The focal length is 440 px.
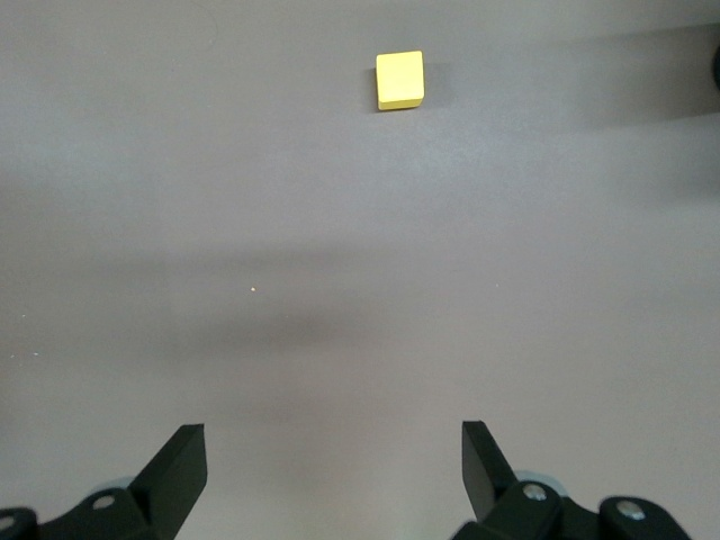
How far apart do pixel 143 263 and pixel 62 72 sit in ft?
0.809

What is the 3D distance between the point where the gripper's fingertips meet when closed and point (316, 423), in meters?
0.458

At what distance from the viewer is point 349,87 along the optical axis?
513 mm

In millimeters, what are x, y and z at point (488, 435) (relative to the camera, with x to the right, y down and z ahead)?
(40, 52, 136)

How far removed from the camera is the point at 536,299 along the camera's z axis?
552mm

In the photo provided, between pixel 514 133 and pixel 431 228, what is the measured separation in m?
0.149

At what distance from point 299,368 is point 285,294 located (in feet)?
0.337

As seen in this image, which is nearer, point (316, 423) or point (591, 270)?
point (591, 270)

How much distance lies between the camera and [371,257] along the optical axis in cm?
54.9

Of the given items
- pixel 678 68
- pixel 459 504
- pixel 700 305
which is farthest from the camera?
pixel 459 504

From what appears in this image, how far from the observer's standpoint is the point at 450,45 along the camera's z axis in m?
0.501

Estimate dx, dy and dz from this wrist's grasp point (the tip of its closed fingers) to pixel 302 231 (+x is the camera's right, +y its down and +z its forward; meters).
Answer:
(-0.065, -0.111, 0.382)

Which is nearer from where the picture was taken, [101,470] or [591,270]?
[591,270]

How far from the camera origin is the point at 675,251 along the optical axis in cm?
53.4

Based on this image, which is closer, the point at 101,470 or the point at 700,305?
the point at 700,305

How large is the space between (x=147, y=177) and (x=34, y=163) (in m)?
0.146

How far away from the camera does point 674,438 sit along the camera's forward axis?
580 mm

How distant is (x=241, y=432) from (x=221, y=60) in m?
0.482

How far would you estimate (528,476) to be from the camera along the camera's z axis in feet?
1.949

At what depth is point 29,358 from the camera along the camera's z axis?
59.0 cm

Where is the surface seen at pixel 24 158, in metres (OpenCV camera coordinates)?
(-0.425, -0.143, 0.541)

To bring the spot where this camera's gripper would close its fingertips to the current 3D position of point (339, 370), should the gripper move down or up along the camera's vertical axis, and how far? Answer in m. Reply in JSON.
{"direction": "down", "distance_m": 0.072}

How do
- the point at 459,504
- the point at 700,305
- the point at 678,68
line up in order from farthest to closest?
the point at 459,504 → the point at 700,305 → the point at 678,68

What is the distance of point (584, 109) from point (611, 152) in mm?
61

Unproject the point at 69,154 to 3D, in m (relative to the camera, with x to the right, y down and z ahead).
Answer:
(-0.367, -0.146, 0.538)

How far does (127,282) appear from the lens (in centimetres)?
56.6

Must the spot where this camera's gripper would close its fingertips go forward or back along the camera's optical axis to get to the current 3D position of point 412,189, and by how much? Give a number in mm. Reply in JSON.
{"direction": "forward", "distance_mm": 368}
